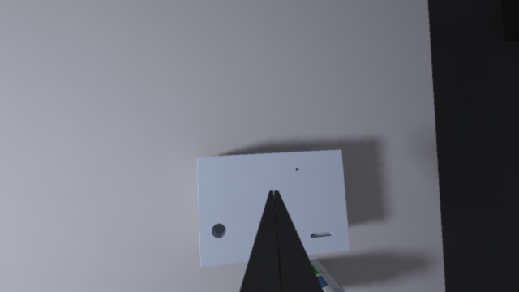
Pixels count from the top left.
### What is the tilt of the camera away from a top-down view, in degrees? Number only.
8

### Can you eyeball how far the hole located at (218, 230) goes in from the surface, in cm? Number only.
2

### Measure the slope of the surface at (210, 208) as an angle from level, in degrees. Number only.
0

